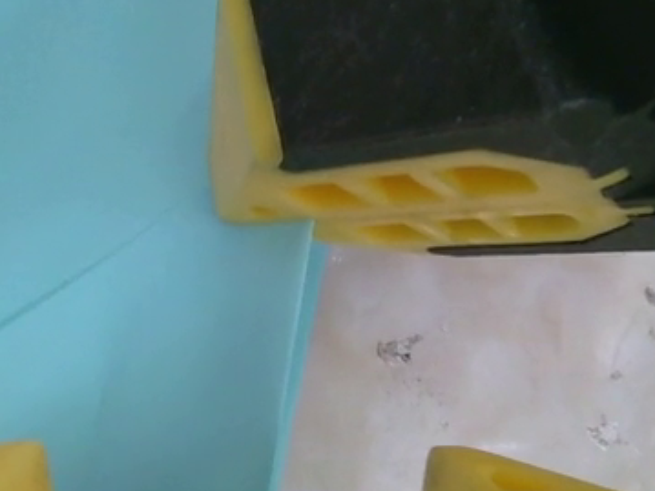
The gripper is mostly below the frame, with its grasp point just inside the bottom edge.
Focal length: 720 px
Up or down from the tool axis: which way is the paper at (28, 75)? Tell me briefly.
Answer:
It's up in the gripper's frame.
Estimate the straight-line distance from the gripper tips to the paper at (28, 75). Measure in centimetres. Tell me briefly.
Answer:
Distance is 11.7 cm.
